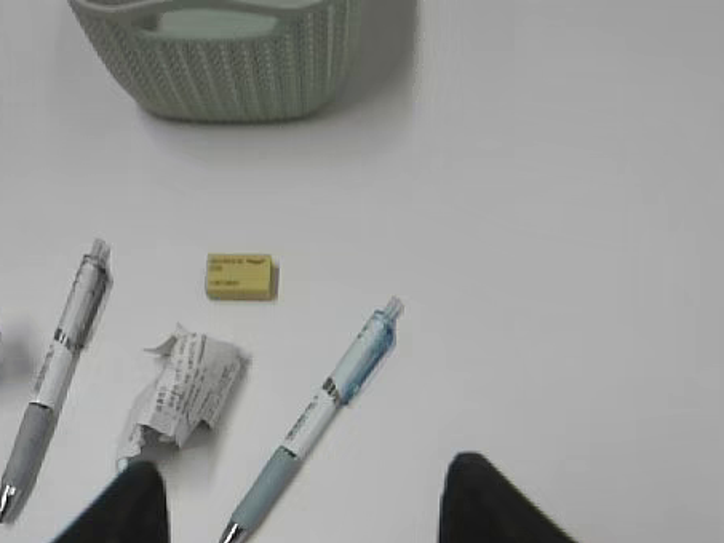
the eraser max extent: 3.2 cm
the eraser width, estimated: 2.2 cm
